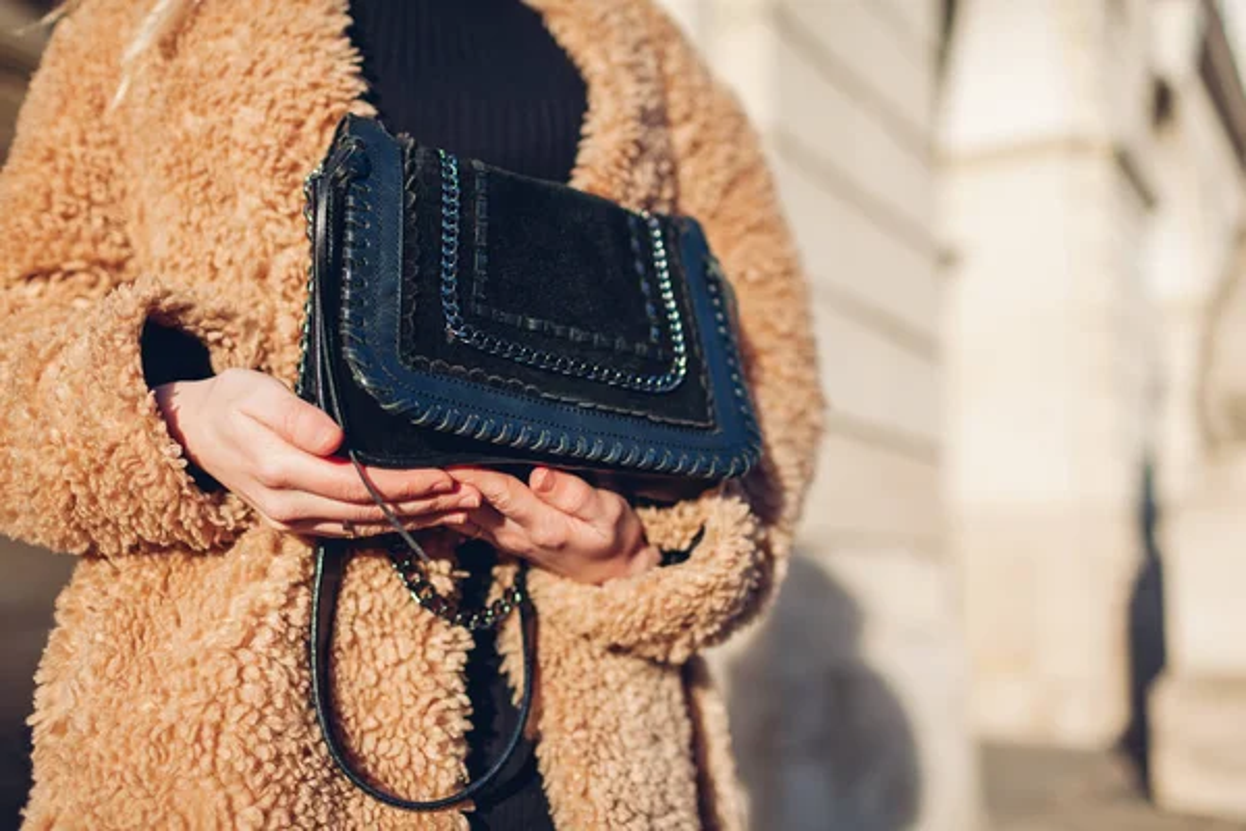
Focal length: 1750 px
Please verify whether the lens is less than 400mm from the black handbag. no
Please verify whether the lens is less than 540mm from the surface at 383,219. no
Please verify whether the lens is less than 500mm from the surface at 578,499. no
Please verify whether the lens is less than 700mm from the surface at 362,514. no
